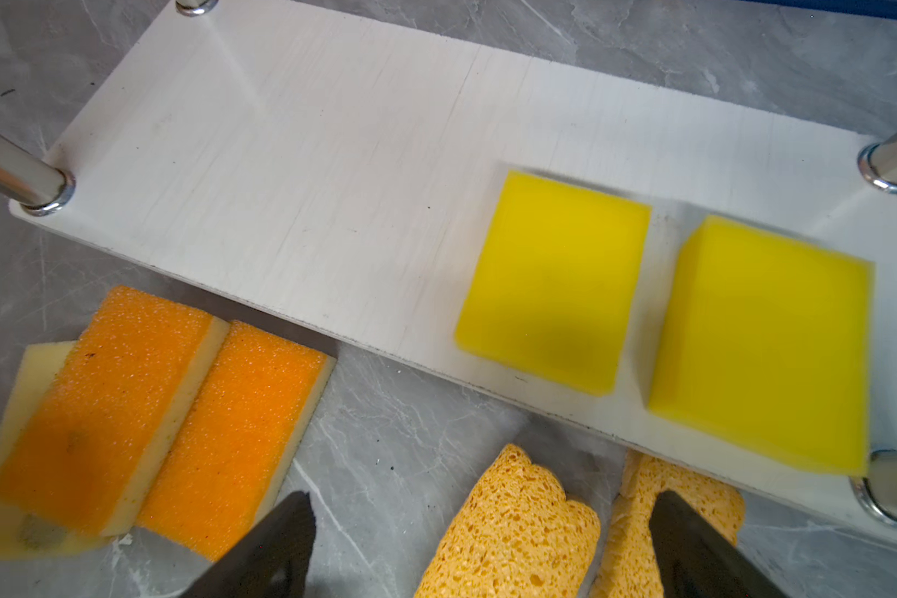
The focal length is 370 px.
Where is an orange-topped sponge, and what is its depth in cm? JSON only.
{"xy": [224, 468], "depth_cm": 21.1}
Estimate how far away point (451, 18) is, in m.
0.345
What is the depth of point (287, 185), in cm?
21.5
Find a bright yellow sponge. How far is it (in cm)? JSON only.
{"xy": [759, 377], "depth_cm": 14.5}
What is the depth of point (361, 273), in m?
0.196
